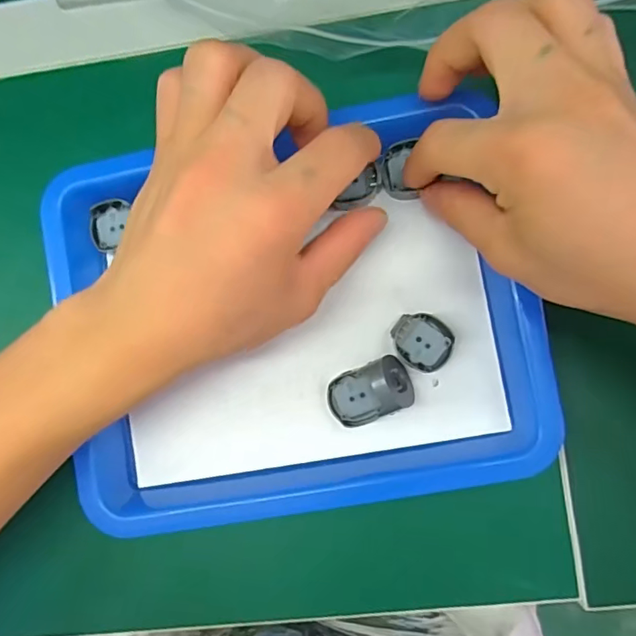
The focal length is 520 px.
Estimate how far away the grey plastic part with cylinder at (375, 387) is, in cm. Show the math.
Endpoints: (330, 409), (409, 376)
Physical span ≈ 3.9 cm
Apparent span = sqrt((409 - 330)^2 + (409 - 376)^2) = 86 px
Depth = focal length * physical span / apparent span = 520 * 3.9 / 86 = 23.6 cm
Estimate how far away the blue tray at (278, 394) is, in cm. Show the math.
Endpoints: (74, 459), (557, 377)
Physical span ≈ 22.9 cm
Apparent span = sqrt((557 - 74)^2 + (459 - 377)^2) = 490 px
Depth = focal length * physical span / apparent span = 520 * 22.9 / 490 = 24.3 cm
